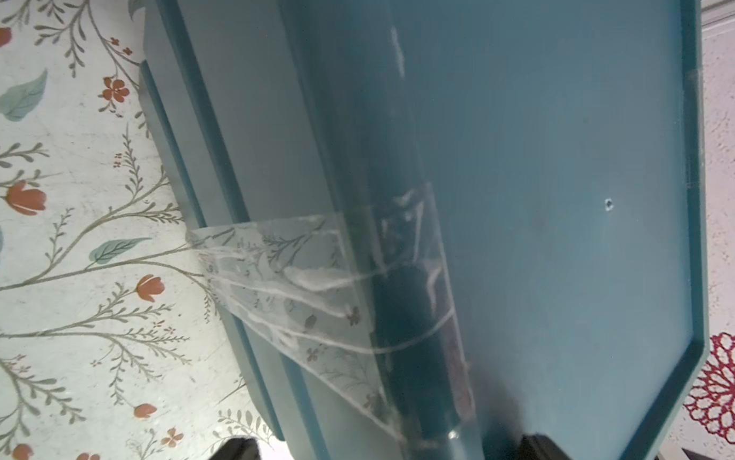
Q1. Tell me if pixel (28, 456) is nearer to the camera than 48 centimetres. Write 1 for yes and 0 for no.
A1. 1

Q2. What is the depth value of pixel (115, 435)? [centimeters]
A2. 22.5 centimetres.

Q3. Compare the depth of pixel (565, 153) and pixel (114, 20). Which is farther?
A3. Pixel (114, 20).

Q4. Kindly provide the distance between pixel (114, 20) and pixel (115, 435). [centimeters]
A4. 23.3 centimetres.

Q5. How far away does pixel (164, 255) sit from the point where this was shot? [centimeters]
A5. 24.1 centimetres.

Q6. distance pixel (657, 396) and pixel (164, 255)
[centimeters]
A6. 28.1 centimetres.

